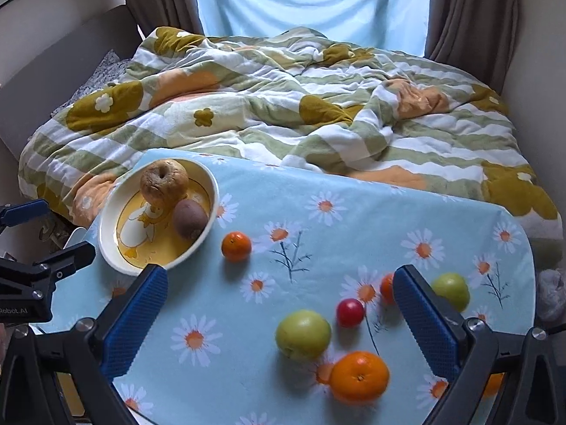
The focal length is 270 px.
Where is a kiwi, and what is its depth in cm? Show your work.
Position in the image: (190, 220)
Edge pixels: (178, 234), (198, 203)
Size in pixels = √((198 - 178)² + (234 - 203)²) = 37 px
True size ≈ 4.7 cm
Distance from the camera = focal length · true size / size in pixels = 270 · 4.7 / 37 = 34.3 cm
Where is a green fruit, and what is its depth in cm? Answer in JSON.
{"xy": [303, 335], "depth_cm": 21.9}
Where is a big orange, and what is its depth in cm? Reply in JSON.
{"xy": [358, 380], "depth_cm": 18.9}
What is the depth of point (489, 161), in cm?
55.7
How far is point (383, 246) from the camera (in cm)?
31.7
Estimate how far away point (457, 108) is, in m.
0.75
